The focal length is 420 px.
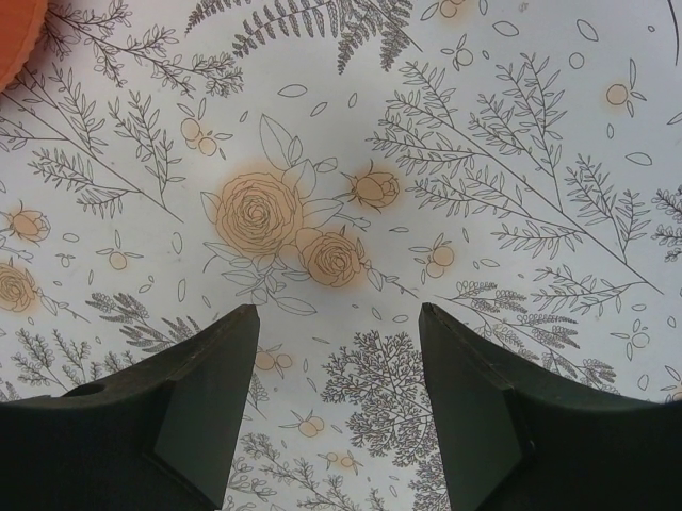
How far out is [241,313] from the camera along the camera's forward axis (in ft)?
0.432

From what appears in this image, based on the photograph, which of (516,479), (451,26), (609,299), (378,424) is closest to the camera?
(516,479)

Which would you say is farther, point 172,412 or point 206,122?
point 206,122

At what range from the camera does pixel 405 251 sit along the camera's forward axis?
0.645 feet

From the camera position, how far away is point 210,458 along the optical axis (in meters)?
0.098

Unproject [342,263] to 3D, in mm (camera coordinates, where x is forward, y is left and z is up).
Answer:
(200, -1, -2)

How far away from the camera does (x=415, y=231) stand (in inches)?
7.62

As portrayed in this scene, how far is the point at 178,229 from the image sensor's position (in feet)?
0.660

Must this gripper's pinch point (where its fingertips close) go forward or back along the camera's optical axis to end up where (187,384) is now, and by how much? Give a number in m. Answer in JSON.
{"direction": "back", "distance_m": 0.065}

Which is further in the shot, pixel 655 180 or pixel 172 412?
pixel 655 180

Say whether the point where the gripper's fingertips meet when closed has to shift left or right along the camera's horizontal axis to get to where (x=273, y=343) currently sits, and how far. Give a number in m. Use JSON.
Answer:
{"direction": "left", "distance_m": 0.034}

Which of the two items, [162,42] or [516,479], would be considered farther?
[162,42]

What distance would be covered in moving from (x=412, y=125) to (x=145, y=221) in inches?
5.25

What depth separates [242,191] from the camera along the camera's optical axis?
19.4 centimetres

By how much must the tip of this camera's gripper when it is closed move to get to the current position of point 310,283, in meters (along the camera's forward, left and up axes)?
(0.056, 0.014, 0.008)

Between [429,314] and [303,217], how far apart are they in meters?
0.085

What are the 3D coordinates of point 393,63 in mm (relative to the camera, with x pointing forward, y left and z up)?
(173, -22, 82)

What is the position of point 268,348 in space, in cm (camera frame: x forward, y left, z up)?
(21.7, 3.8, -4.6)

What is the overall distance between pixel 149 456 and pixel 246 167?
144 mm

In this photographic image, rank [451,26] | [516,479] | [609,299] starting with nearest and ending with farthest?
[516,479], [451,26], [609,299]

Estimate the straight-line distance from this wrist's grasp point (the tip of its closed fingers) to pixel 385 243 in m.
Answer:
0.058

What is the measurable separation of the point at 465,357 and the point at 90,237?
191 mm

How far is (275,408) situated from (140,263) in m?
0.104

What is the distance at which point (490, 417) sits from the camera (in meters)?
0.079

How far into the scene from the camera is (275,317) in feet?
0.694

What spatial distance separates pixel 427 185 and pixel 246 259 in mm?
92

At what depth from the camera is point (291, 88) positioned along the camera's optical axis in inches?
7.05
